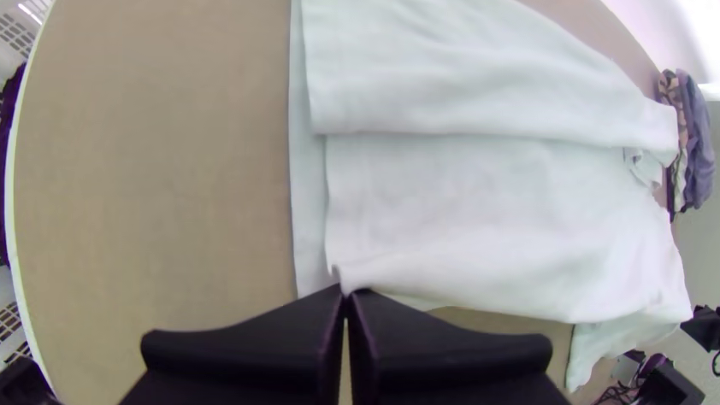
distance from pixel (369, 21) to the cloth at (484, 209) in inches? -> about 6.4 inches
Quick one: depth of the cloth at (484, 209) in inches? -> about 8.4 inches
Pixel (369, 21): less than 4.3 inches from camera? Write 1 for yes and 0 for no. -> 0
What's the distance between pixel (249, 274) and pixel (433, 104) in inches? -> about 6.7 inches
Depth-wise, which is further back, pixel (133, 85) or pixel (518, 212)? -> pixel (518, 212)
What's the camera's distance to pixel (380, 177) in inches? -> about 7.5 inches
